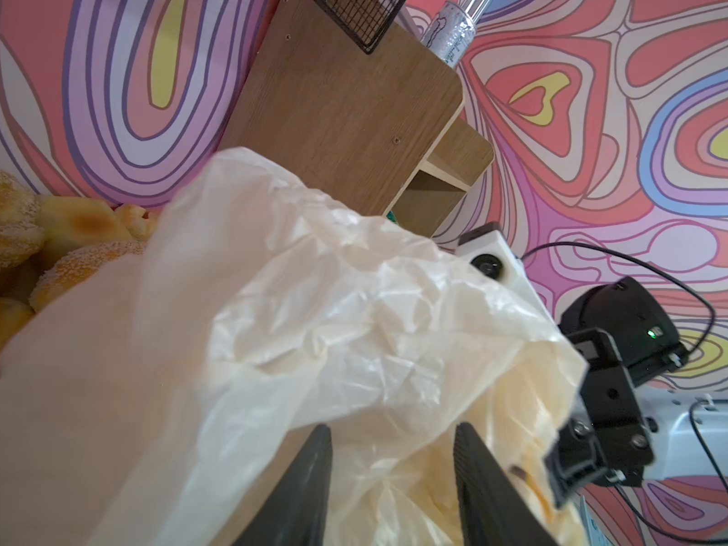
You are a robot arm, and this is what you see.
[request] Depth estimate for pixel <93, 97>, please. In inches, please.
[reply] 13.9 in.
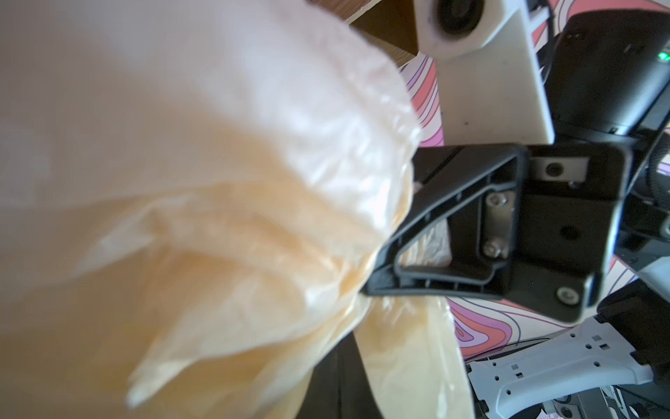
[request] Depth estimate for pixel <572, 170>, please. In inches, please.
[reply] 3.7 in.
